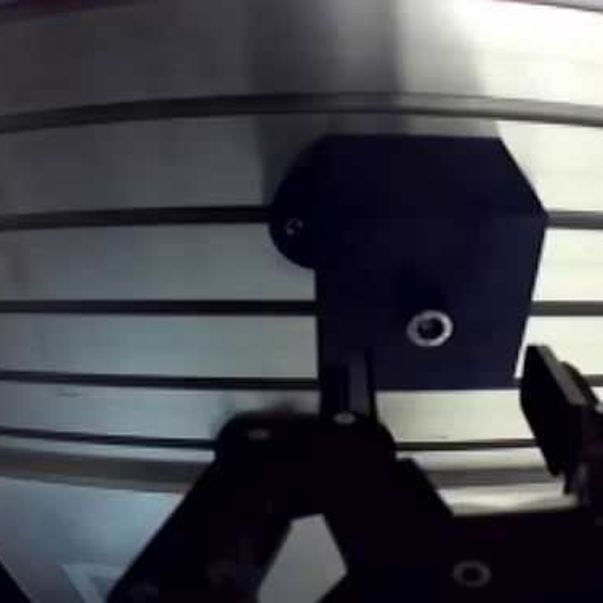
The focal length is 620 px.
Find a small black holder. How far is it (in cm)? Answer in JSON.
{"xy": [411, 217], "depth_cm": 18.8}
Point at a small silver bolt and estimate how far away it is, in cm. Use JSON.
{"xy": [470, 574], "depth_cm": 8.0}
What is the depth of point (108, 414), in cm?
34.0
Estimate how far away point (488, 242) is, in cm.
19.2
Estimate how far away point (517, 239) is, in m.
0.191
